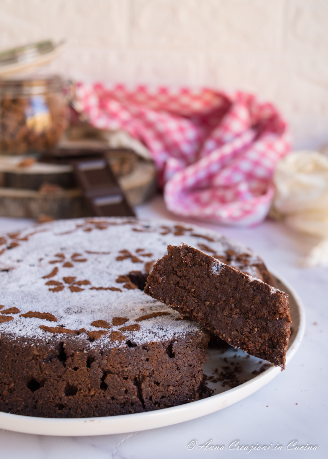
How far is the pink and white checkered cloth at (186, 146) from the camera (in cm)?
110.5
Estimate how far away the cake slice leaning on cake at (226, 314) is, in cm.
57.5
